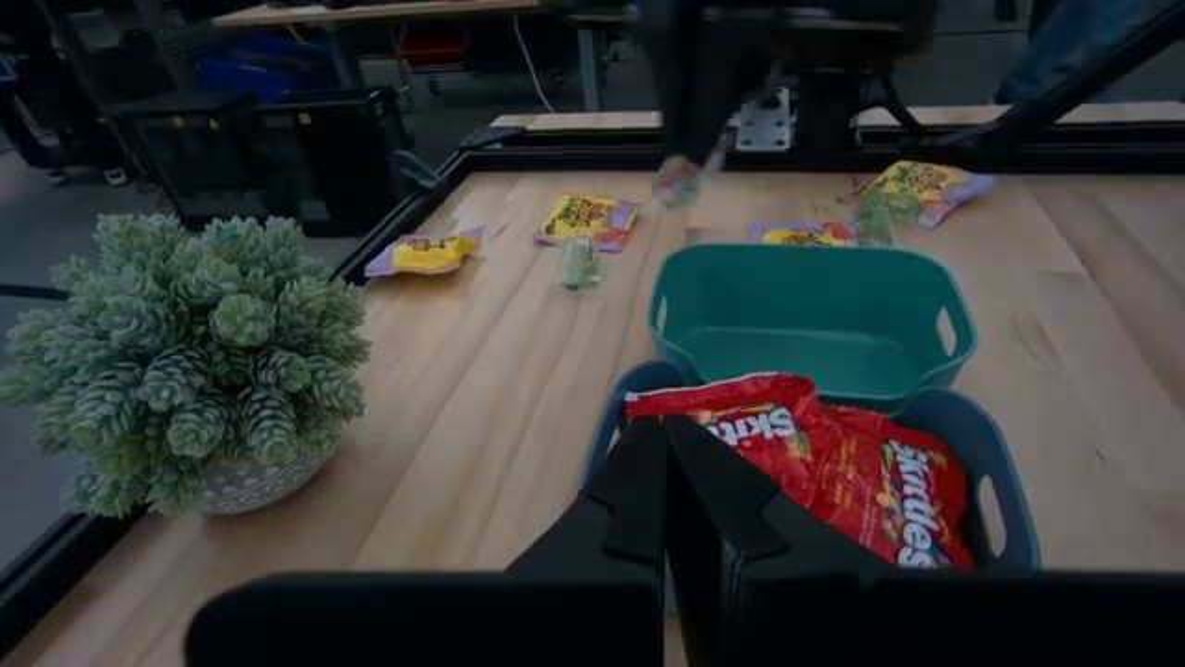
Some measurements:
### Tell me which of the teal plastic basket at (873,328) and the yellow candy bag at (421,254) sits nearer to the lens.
the teal plastic basket

